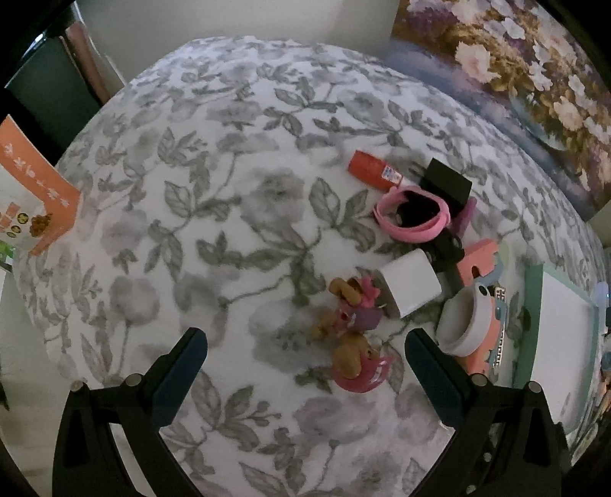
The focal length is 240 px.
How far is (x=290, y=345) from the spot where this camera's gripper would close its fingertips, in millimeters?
49

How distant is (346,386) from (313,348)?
4.4 centimetres

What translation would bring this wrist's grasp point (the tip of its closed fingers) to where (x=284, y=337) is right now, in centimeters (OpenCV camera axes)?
(-1.5, 2.2, 4.1)

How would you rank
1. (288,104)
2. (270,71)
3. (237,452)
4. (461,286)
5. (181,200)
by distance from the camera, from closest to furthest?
(237,452) < (461,286) < (181,200) < (288,104) < (270,71)

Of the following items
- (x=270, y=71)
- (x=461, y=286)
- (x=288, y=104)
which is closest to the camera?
(x=461, y=286)

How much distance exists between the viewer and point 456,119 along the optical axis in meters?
0.26

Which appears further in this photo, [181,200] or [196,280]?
[181,200]

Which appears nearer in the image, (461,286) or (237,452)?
(237,452)

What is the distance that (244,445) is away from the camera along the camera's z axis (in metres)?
0.14

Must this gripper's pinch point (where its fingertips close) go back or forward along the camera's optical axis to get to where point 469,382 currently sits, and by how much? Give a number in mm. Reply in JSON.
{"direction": "back", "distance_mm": 70}

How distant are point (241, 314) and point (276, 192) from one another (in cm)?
11.0

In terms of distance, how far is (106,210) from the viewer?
19.9 cm

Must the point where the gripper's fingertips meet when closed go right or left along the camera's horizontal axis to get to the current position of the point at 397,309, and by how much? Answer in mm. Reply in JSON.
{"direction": "right", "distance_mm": 68}

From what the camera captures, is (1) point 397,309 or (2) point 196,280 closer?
(1) point 397,309

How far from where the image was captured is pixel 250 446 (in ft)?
0.47

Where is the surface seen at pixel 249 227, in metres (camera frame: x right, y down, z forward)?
(-0.047, -0.030, 0.195)

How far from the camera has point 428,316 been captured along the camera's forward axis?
177 mm

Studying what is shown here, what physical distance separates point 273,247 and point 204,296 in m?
0.07

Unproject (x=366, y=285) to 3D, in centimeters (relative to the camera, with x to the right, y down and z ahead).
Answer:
(4.1, 1.5, 15.2)

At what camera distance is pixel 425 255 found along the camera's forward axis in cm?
16.4

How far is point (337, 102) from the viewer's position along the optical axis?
0.25 meters

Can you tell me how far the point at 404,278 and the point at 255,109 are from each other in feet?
0.83

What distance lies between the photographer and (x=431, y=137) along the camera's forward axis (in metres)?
0.24

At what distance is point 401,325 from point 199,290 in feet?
0.55

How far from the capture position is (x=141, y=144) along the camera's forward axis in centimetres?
22.7

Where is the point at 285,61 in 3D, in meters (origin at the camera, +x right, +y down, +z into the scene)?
(-0.031, -0.333, 0.281)

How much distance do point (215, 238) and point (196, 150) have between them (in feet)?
0.38
